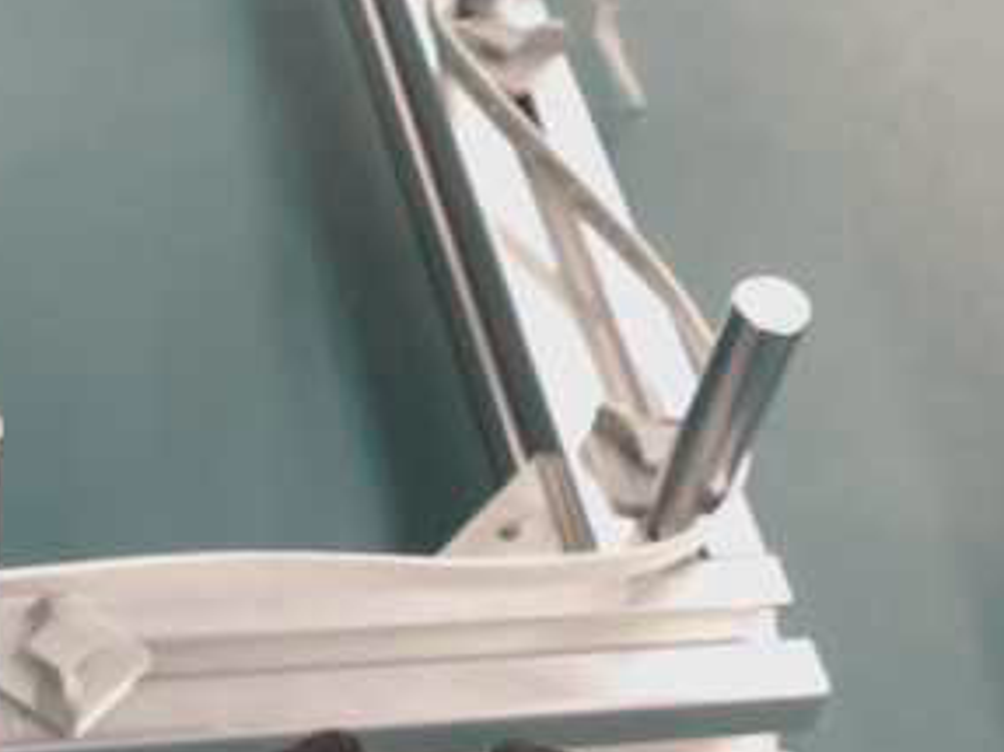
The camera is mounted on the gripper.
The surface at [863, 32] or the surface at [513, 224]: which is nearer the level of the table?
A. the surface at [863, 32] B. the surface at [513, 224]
A
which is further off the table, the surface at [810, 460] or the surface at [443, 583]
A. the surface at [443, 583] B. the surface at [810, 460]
A
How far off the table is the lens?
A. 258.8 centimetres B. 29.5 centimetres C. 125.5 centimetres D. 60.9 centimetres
B
